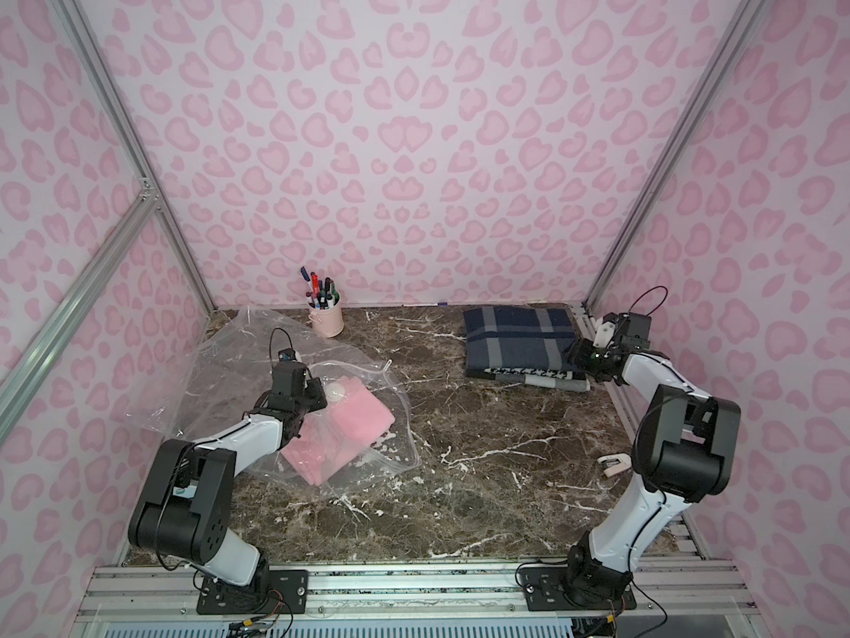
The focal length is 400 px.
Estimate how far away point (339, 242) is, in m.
1.106
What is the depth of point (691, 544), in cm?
82.1
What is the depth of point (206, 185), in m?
0.970
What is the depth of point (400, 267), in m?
1.174
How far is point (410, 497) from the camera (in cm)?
86.7
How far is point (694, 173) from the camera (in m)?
0.865
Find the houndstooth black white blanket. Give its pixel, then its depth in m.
(553, 374), 1.012 m
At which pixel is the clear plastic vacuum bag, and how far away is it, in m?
(362, 431), 0.957 m
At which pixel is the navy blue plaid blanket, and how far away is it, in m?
(534, 337), 1.037 m
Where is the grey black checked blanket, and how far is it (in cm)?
(576, 385), 101.0 cm
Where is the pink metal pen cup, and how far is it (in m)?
(329, 324), 1.125 m
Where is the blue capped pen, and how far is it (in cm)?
(303, 270), 108.8 cm
